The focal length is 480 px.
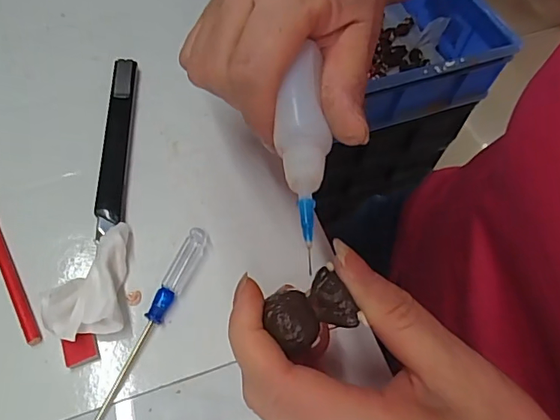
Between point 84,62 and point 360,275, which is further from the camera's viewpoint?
point 84,62

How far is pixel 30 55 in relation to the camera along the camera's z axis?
0.32m

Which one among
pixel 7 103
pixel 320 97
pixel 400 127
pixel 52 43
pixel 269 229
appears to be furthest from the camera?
pixel 400 127

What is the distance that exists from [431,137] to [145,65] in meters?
0.73

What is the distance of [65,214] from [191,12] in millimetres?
181

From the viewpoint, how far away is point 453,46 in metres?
0.91

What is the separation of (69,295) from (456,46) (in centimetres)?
87.3

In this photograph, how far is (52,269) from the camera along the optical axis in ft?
0.81

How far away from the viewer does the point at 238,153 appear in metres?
0.29

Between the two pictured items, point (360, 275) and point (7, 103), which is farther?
point (7, 103)

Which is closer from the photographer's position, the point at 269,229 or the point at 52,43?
the point at 269,229

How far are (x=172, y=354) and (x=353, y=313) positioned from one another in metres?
0.10

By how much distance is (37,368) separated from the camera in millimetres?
226

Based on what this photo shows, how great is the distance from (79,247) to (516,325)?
22.7 centimetres

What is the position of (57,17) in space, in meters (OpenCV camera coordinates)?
(-0.161, -0.139, 0.343)

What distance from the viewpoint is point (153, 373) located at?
0.23 meters

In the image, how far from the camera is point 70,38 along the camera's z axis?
33.7 centimetres

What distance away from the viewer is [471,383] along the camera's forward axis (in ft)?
0.58

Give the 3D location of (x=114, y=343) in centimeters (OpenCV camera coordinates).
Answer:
(-8.2, 6.7, 23.5)

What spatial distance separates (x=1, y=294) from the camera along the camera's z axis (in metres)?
0.24

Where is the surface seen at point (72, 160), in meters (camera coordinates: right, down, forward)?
(-0.124, -0.030, 0.282)

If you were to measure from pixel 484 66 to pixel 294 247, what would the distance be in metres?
0.65

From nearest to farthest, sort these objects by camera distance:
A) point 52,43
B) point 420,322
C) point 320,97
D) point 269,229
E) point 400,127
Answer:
point 420,322
point 320,97
point 269,229
point 52,43
point 400,127
